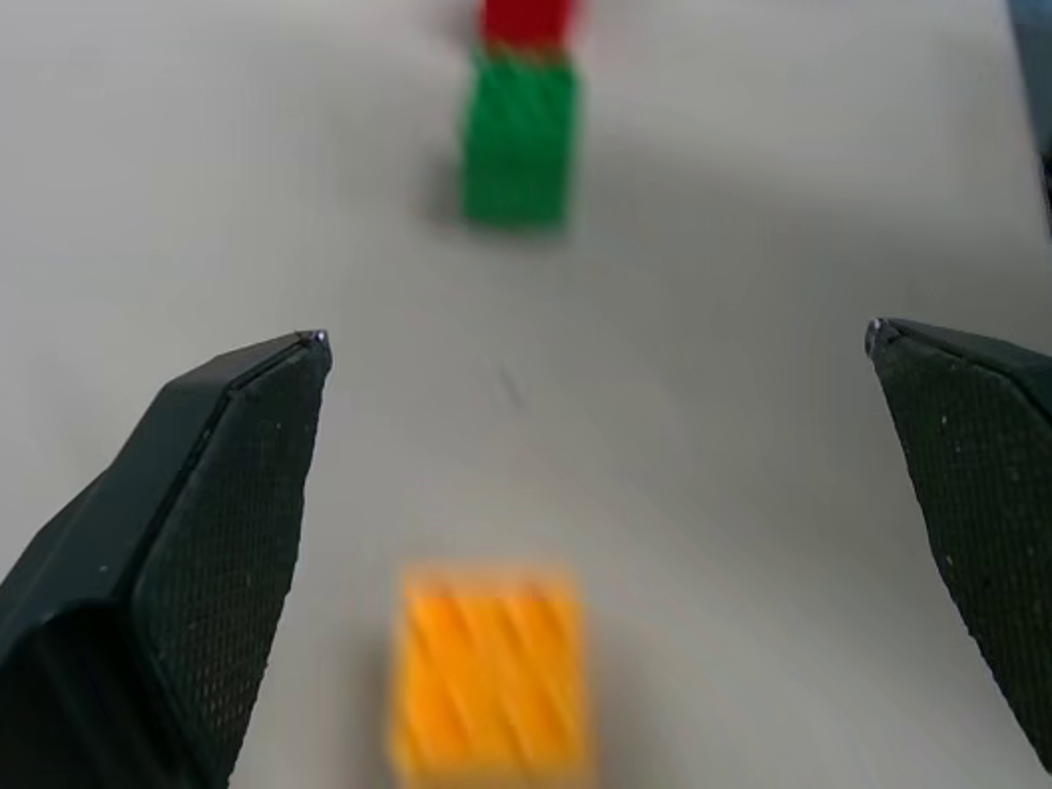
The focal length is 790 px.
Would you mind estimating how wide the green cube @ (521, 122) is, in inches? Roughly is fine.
1 inch.
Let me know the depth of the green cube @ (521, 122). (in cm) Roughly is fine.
20 centimeters.
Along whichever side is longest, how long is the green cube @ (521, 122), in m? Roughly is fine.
0.05 meters.
